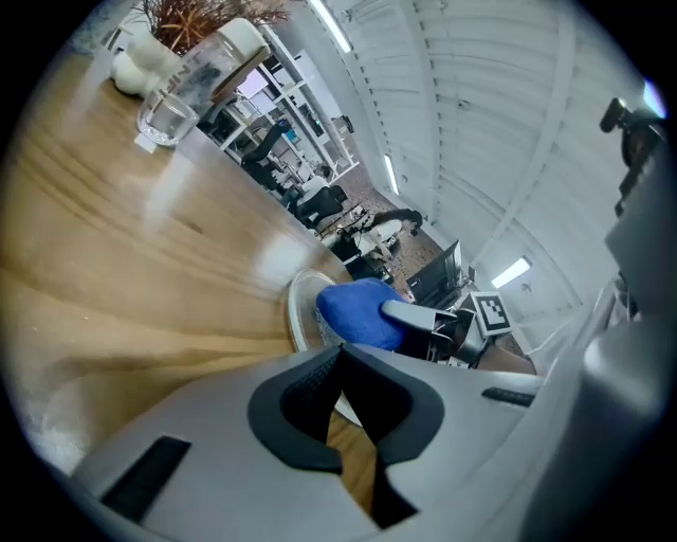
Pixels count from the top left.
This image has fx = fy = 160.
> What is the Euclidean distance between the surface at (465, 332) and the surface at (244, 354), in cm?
23.2 cm
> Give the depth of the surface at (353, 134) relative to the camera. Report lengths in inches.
117.0 in
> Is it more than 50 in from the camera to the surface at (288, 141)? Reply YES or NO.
YES
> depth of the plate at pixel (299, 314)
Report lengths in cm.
15.8 cm
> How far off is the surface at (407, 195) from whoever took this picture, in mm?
3964 mm
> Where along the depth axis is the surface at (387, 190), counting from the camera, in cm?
426.2 cm
